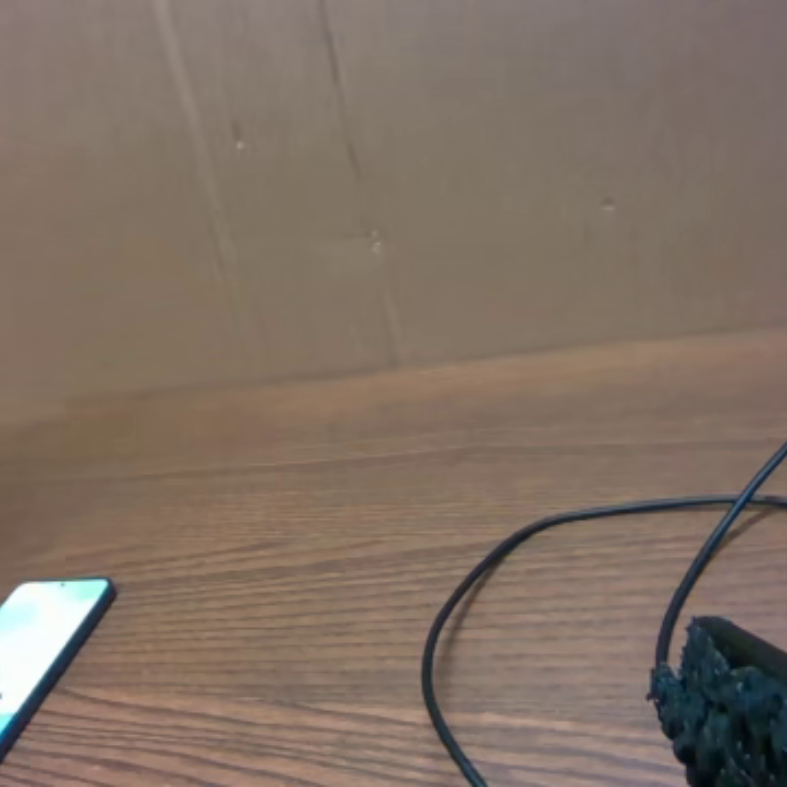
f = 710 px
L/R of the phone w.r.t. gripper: left
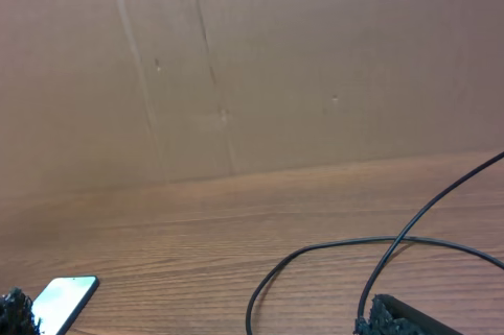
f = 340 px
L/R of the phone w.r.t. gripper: left
